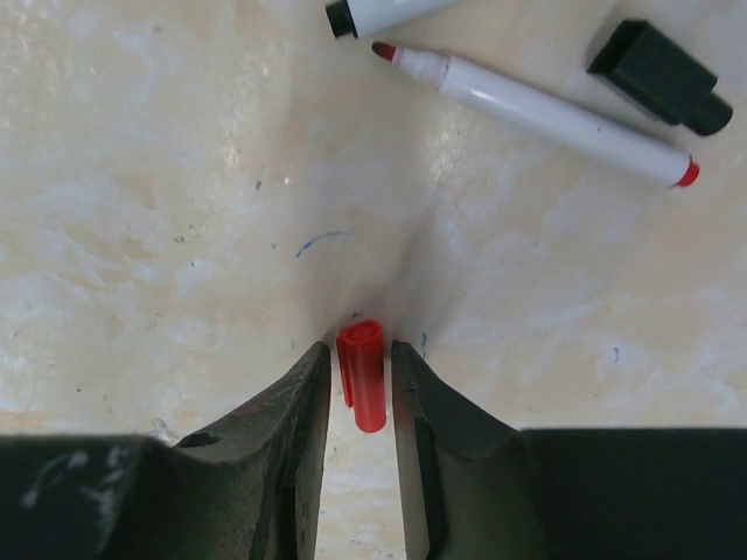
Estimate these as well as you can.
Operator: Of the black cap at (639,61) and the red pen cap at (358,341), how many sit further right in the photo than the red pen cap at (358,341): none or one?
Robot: One
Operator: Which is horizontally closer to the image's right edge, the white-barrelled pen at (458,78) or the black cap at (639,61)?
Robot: The black cap
